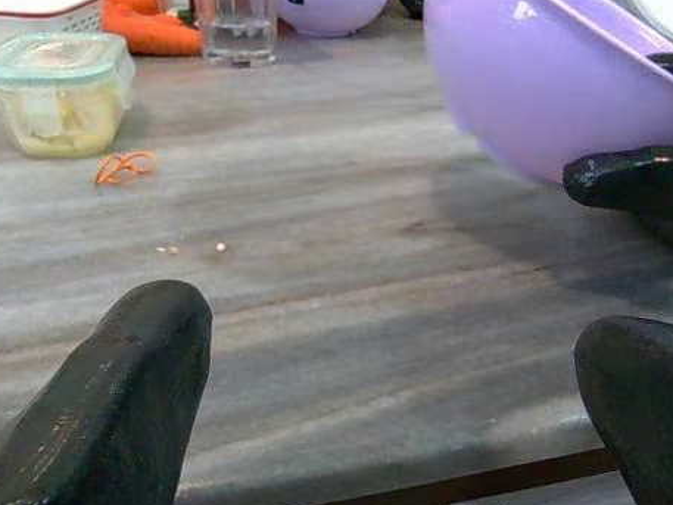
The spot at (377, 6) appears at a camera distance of 611 mm.
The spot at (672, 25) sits 563 mm from the camera.
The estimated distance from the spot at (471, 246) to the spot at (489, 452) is 110 mm.
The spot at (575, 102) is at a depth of 204 mm.
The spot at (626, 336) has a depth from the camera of 91 mm.
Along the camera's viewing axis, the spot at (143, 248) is 251 mm out.
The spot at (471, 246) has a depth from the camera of 260 mm.
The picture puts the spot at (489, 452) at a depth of 169 mm.
